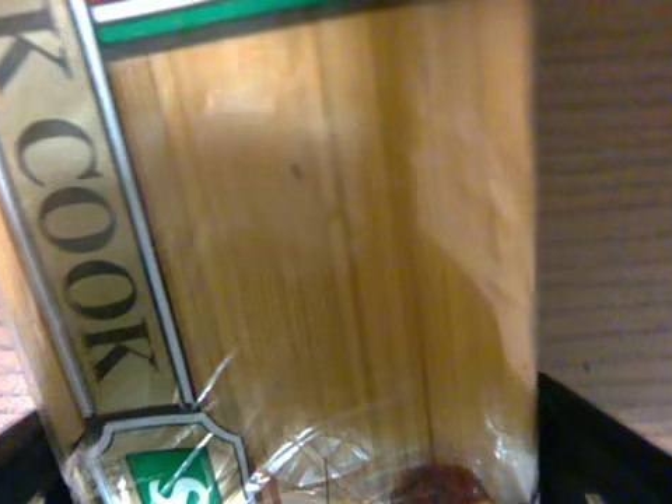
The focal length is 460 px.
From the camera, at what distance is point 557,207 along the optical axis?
3.46 inches

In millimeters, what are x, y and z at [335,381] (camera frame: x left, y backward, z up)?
(0, -65, -19)

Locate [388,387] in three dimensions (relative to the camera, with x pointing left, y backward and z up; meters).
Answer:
(-0.008, -0.066, -0.019)

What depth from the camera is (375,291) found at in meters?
0.062

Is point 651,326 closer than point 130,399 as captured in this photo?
No

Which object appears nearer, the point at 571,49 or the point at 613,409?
the point at 571,49

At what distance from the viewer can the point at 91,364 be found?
0.206 feet

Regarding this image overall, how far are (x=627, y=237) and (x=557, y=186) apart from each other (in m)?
0.018

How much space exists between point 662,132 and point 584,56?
21 mm

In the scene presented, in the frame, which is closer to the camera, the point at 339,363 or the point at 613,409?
the point at 339,363

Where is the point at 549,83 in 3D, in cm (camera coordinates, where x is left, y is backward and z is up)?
(-3.8, -8.1, 3.0)

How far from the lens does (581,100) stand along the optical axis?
3.22 inches

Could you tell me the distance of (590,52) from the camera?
0.079m

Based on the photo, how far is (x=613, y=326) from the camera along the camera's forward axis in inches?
3.77

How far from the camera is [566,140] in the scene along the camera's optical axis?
0.276ft

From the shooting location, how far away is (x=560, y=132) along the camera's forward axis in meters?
0.084

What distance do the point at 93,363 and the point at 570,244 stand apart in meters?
0.087

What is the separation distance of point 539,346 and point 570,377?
0.011 m

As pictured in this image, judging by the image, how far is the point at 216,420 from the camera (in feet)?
0.215

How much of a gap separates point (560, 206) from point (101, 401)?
0.282ft

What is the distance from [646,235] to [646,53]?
0.034 meters
